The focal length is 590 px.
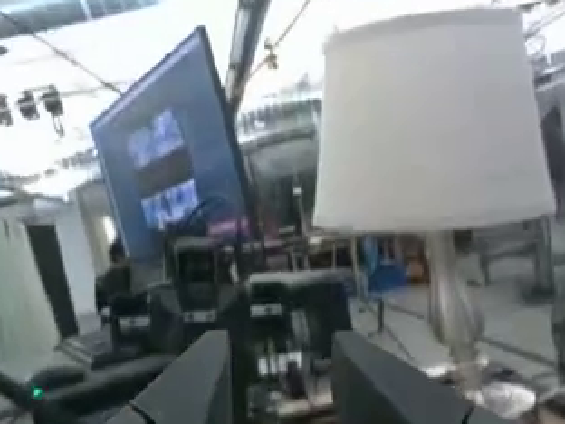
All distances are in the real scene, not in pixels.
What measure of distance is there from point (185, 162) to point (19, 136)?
385.8 centimetres

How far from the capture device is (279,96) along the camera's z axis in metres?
4.756

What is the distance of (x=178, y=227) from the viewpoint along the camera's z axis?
4.332 feet

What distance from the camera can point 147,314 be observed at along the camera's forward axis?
60.2 cm

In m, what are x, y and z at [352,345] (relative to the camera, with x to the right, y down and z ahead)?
(0.011, 0.022, 0.099)

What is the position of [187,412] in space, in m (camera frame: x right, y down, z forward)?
(-0.012, 0.025, 0.071)

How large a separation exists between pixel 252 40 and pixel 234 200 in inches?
146.32

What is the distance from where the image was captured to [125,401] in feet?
3.544

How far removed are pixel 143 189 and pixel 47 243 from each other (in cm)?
361.0

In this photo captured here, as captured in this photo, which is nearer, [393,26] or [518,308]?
[393,26]

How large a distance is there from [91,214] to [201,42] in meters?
3.921

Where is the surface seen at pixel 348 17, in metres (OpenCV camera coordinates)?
(0.472, -1.438, 4.542)

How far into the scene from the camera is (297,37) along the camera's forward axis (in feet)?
15.150

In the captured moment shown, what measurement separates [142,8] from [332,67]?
4209 millimetres

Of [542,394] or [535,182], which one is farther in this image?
[542,394]

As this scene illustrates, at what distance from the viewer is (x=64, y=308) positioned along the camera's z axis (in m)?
4.686

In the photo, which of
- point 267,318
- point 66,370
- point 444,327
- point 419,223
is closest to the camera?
point 419,223

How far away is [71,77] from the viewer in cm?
465.0

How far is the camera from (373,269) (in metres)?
4.977

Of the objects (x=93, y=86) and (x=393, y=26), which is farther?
(x=93, y=86)

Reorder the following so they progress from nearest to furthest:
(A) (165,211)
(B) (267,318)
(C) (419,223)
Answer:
(C) (419,223) < (B) (267,318) < (A) (165,211)

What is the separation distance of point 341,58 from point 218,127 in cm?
58.1

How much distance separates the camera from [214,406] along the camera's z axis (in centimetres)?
7.6
